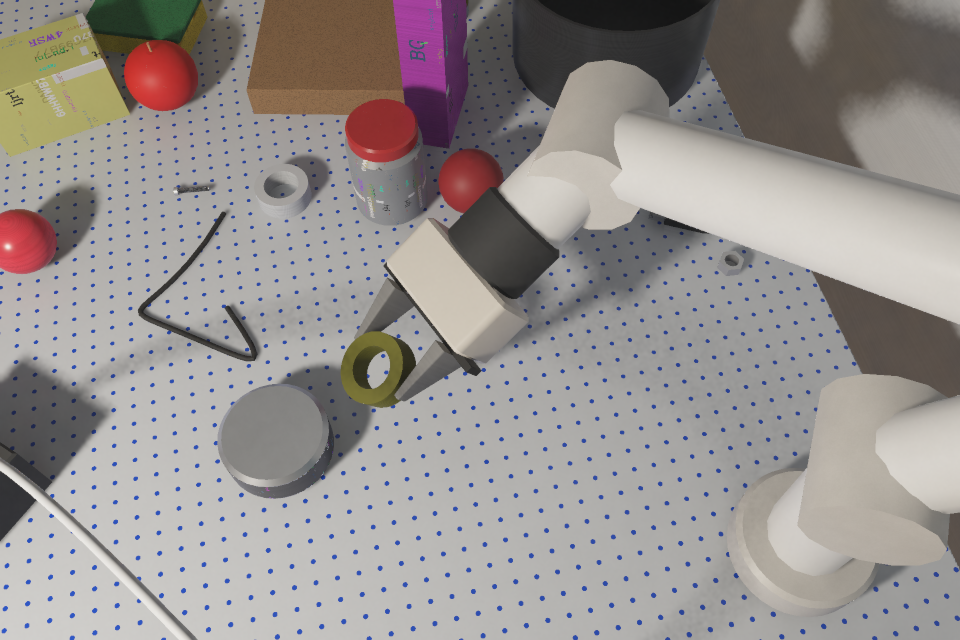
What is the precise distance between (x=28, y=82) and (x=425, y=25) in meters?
0.374

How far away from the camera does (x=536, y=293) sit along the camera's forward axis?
77.3cm

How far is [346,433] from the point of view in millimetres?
708

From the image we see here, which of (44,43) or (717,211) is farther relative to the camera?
(44,43)

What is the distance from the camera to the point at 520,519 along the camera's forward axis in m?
0.671

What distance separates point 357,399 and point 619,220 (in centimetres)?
22.5

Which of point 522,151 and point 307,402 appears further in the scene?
point 522,151

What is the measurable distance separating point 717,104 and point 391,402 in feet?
1.567

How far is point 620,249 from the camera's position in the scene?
79.6cm

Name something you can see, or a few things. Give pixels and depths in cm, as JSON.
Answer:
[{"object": "nut", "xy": [734, 259], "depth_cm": 78.4}, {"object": "box", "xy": [324, 57], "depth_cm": 87.3}]

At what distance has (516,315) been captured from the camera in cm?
60.3

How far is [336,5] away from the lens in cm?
91.1

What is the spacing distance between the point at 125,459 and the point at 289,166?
0.301m

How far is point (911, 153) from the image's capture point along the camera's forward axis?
0.882 meters

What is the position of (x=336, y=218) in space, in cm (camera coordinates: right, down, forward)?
(-13.3, -9.4, 81.6)

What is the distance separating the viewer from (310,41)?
885mm

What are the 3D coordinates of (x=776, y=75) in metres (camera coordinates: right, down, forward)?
(0.377, -0.311, 1.121)
